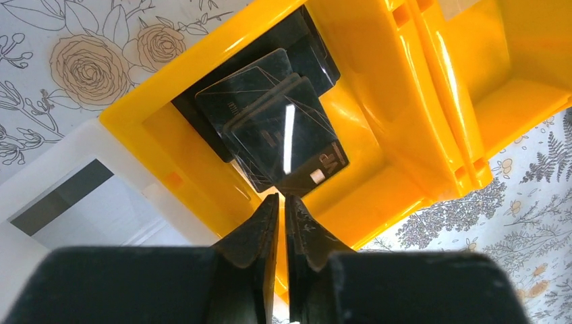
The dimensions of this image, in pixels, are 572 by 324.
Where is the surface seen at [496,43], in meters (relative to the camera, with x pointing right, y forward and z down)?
(0.155, 0.213, -0.090)

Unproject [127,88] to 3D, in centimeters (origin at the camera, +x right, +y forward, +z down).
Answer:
(-9.4, 16.9, -4.5)

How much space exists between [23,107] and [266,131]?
0.446 ft

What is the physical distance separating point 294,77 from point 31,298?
0.460ft

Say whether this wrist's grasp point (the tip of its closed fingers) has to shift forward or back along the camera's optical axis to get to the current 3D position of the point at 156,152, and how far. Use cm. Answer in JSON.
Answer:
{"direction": "back", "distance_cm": 3.9}

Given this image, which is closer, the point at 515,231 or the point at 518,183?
the point at 518,183

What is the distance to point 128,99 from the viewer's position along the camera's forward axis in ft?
0.329

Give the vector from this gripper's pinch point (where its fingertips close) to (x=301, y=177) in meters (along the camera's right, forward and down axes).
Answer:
(0.010, 0.025, -0.011)

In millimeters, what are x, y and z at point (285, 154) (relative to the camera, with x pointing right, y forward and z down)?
(-1, 166, -6)

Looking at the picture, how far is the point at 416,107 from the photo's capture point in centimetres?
13.7

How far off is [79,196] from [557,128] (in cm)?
40.0

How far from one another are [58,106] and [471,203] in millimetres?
339

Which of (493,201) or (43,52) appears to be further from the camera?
(493,201)

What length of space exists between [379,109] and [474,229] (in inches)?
8.13

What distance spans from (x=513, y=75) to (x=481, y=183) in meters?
0.127

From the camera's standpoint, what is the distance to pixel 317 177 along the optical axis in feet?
0.583

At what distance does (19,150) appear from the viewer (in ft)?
0.550

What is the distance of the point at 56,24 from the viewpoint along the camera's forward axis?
149mm

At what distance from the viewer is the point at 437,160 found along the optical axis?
15.4cm

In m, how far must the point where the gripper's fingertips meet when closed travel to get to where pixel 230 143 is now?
0.044

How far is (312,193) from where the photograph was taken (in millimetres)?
227

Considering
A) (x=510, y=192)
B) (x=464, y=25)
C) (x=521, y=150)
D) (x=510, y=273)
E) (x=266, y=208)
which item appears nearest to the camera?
(x=266, y=208)

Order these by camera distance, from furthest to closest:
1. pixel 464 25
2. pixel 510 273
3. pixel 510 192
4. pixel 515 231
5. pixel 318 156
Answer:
pixel 510 273, pixel 515 231, pixel 510 192, pixel 464 25, pixel 318 156

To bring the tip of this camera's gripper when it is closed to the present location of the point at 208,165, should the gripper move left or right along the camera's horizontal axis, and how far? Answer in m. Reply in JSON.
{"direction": "left", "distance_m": 0.040}

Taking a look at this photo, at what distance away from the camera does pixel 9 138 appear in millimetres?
164

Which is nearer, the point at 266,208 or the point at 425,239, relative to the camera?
the point at 266,208

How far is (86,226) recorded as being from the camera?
0.642ft
